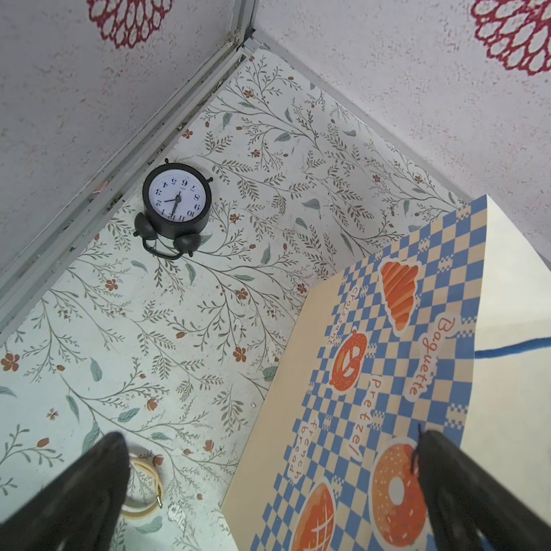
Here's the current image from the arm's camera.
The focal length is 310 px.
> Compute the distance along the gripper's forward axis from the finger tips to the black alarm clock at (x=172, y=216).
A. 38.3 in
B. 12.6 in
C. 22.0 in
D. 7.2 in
B.
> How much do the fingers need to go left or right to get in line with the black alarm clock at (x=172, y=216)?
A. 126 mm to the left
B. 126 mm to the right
A.
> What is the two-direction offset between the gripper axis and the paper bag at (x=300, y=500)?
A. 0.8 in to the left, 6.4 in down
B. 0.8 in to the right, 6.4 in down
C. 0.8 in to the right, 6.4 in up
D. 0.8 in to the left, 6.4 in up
B.
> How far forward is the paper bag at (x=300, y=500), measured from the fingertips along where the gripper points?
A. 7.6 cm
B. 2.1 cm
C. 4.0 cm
A.
